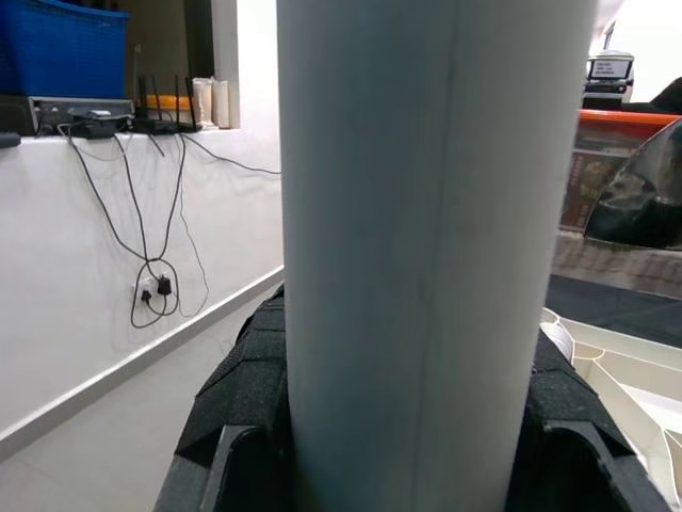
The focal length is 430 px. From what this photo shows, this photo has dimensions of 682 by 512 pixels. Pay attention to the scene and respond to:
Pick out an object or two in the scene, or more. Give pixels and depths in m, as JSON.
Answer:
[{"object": "leg", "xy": [427, 257], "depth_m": 0.056}]

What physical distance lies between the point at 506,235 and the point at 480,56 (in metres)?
0.022

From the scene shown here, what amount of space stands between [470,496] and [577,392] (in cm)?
2.3

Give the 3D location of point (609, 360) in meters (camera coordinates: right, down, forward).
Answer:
(0.252, 0.099, 0.405)

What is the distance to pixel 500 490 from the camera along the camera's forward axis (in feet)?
0.206

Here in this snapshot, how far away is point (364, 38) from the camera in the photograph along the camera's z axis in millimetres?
50

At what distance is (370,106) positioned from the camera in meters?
0.052

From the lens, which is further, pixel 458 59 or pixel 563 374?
pixel 563 374

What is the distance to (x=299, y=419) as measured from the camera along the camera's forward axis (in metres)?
0.061

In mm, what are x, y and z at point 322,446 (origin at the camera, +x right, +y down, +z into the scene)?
(-3, 27, 60)

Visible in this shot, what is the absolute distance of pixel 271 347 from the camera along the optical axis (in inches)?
2.83

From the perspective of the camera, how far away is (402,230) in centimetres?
5.6

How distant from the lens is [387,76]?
0.166ft

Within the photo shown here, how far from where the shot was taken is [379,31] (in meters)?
0.049

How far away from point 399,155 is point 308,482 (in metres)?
0.048

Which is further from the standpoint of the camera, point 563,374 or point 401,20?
point 563,374
